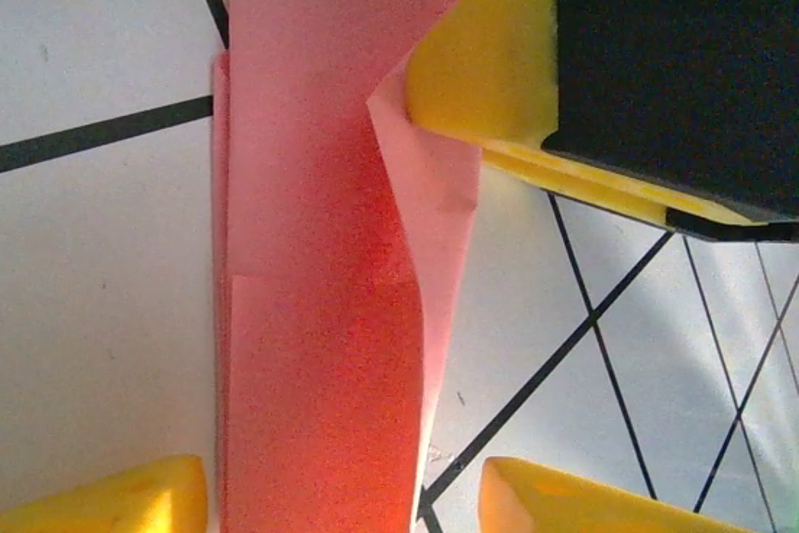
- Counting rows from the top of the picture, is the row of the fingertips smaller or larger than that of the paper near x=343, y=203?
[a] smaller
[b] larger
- [b]
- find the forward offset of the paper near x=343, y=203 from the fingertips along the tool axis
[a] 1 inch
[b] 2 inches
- [b]
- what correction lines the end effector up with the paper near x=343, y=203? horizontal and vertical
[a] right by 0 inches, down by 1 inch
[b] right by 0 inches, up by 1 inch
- [b]
